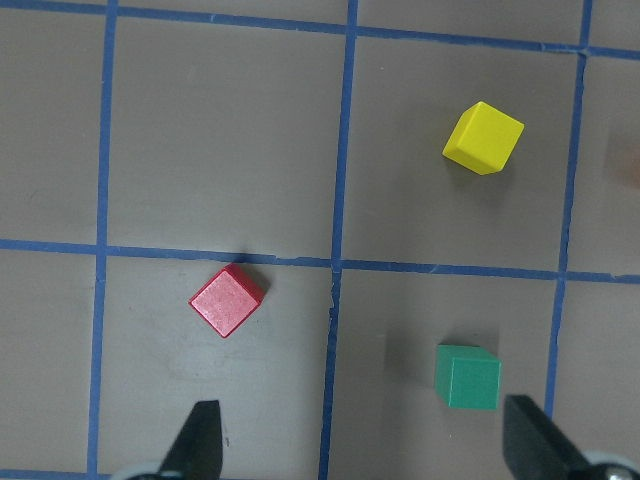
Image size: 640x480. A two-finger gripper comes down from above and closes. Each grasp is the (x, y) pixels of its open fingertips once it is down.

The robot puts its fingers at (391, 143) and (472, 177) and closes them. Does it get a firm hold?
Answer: No

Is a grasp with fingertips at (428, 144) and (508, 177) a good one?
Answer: Yes

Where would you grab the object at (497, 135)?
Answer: [[441, 123], [513, 161]]

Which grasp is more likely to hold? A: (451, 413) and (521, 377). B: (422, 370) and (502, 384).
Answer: B

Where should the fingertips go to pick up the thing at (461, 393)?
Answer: [[420, 373], [504, 373]]

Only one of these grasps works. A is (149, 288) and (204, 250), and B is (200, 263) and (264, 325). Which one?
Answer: B

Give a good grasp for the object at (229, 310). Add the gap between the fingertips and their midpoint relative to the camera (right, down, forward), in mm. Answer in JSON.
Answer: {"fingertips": [[203, 323], [255, 271]], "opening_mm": 73, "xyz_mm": [-92, 55, 459]}

